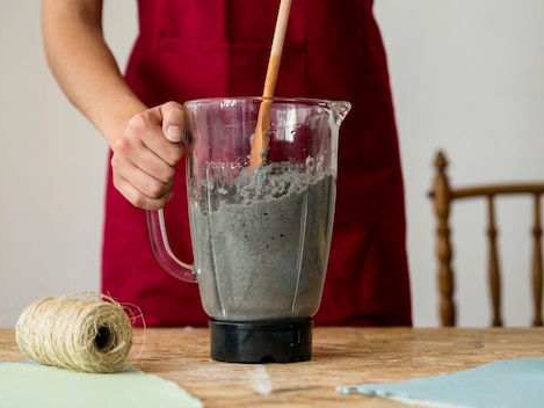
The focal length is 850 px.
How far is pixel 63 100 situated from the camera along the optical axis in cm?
237

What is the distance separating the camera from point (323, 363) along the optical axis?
2.55ft

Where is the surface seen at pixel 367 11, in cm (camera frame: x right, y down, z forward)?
(14, -28, 125)

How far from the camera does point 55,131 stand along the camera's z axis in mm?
2359

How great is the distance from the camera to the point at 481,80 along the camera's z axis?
2452 millimetres

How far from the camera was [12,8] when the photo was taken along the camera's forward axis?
7.74 feet

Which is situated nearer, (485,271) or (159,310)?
(159,310)

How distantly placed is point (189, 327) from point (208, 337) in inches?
7.2

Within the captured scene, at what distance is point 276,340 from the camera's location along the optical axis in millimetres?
772

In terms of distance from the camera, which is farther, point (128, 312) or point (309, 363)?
point (128, 312)

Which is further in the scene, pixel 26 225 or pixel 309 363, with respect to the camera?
pixel 26 225

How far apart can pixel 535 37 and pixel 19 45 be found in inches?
57.1

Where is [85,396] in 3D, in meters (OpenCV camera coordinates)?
(-0.13, 0.14, 0.62)

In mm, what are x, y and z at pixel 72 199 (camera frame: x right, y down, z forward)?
(-555, -11, 2373)

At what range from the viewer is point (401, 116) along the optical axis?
2.46 m

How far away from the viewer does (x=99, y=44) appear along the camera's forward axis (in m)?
1.10

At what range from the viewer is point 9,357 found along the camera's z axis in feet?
2.68

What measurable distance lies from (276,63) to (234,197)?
0.43 feet

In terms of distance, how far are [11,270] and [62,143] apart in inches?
14.9

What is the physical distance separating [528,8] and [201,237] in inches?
75.4

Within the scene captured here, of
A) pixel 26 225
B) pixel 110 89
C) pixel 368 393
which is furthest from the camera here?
pixel 26 225

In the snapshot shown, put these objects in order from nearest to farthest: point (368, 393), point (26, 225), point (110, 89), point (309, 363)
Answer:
1. point (368, 393)
2. point (309, 363)
3. point (110, 89)
4. point (26, 225)

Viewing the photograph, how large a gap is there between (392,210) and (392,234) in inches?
1.4
